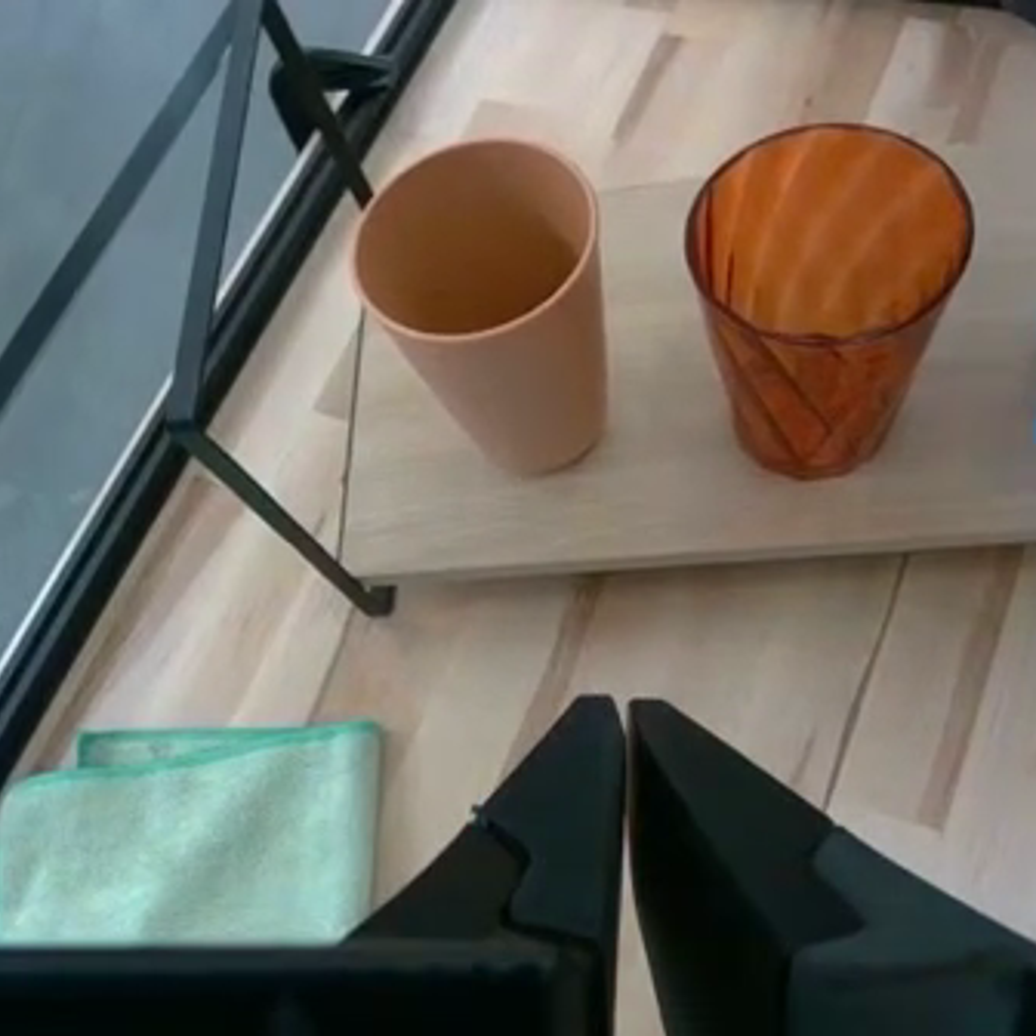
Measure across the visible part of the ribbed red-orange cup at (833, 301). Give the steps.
True size ≈ 8.5 cm
Edges: (685, 233), (926, 345)
Size in the image = √((926 − 685)² + (345 − 233)²) = 266 px
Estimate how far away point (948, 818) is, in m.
0.39
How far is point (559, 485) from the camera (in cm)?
43.0
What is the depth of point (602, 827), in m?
0.07
